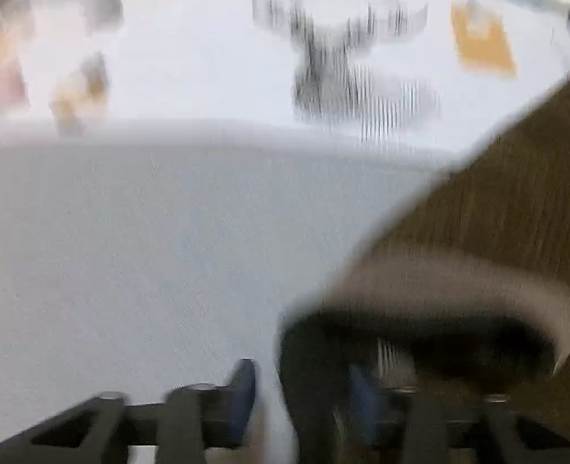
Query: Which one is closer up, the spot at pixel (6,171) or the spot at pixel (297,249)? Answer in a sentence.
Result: I'd say the spot at pixel (297,249).
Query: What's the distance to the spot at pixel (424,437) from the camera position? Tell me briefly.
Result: Roughly 72mm.
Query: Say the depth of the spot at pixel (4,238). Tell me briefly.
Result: Somewhere near 270mm.
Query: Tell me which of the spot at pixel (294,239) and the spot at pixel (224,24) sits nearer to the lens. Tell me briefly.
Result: The spot at pixel (294,239), I think.
